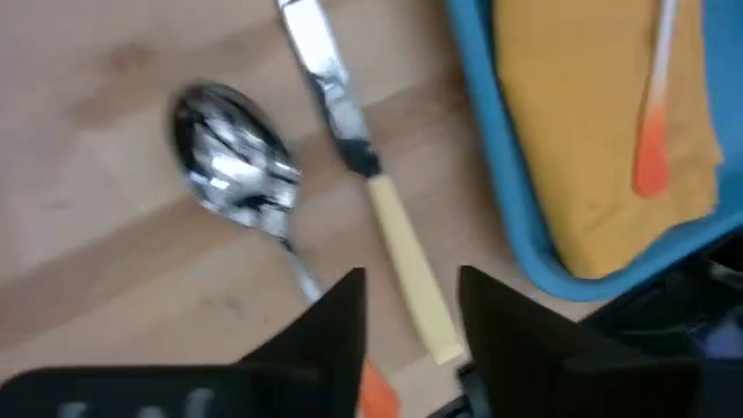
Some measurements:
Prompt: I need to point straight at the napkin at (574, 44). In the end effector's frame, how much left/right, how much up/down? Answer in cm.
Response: You'd move 8.5 cm right and 7.0 cm up.

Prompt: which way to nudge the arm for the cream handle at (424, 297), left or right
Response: For the cream handle at (424, 297), it's right.

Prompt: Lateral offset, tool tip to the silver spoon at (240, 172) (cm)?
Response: Approximately 6.5 cm left.

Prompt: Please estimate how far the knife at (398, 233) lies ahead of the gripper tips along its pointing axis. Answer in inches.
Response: 3.0 in in the pointing direction.

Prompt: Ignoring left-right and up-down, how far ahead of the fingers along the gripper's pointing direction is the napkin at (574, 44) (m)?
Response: 0.100 m more.

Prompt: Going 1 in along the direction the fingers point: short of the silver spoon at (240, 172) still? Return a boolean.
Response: true

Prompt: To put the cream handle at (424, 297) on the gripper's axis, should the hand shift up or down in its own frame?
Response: Go down.

